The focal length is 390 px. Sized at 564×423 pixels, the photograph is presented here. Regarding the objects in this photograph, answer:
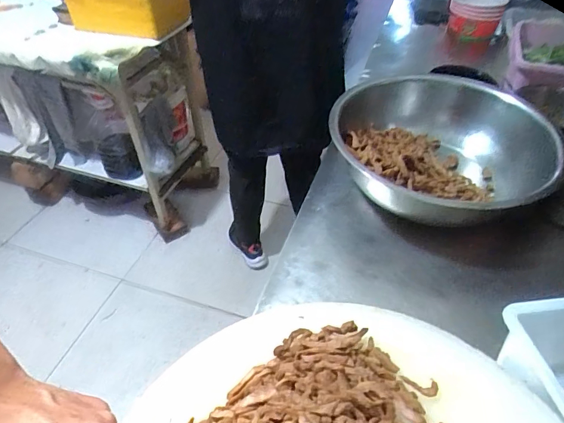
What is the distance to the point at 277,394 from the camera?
0.343 metres

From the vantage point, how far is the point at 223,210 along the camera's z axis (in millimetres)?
1684

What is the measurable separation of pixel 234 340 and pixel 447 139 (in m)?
0.640

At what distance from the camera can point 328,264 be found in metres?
0.607

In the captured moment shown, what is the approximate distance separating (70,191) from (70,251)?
28.4cm

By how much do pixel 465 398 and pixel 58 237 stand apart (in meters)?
1.951

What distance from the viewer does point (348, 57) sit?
2210 millimetres

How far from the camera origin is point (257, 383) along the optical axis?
1.179ft

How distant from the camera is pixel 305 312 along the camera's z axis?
1.363 ft

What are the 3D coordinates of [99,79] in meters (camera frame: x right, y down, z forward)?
(-0.549, -0.396, 1.169)

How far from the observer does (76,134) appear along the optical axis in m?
1.530

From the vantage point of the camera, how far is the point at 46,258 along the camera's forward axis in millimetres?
1625

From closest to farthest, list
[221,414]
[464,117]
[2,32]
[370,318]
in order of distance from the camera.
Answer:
[221,414] < [370,318] < [464,117] < [2,32]

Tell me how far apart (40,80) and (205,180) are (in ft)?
2.769

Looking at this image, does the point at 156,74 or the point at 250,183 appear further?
the point at 156,74

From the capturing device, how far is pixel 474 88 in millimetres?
783

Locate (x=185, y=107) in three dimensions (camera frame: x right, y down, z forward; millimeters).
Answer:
(-409, -441, 1659)

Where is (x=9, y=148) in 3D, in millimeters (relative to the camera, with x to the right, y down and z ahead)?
(-1200, -275, 1710)

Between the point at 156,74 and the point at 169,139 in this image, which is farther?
the point at 156,74

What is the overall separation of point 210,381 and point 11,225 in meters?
1.895

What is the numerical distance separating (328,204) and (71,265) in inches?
51.92

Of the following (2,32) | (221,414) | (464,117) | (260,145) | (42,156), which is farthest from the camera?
(42,156)

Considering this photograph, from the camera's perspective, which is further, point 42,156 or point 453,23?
point 42,156
